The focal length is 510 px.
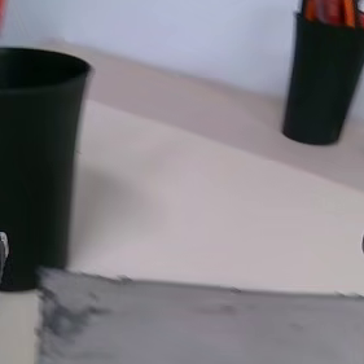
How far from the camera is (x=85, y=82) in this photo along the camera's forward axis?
222mm

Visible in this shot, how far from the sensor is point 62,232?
25.3 centimetres

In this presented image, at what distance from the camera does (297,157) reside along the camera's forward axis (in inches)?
19.52

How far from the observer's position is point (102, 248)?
0.312m

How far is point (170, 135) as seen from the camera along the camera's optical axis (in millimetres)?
507

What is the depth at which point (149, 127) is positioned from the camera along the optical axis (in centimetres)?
51.9

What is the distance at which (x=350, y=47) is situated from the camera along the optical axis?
0.481m

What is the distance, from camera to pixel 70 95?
0.702 feet

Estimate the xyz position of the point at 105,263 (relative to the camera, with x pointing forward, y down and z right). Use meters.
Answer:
(0.297, 0.048, -0.045)

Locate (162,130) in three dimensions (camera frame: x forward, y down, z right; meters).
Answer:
(0.516, -0.051, -0.021)

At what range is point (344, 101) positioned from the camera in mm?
513
